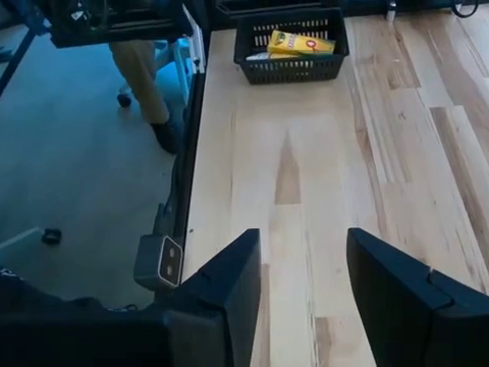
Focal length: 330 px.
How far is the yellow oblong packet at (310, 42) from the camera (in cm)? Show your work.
Physical span ≈ 9.6 cm
Edges: (270, 41), (334, 43)
Span in the image = √((334 - 270)² + (43 - 41)²) = 64 px
Depth = focal length × physical span / span in the image = 330 × 9.6 / 64 = 49.5 cm
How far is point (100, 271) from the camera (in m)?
1.24
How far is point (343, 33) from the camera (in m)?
0.46
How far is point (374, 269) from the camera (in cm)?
8.2
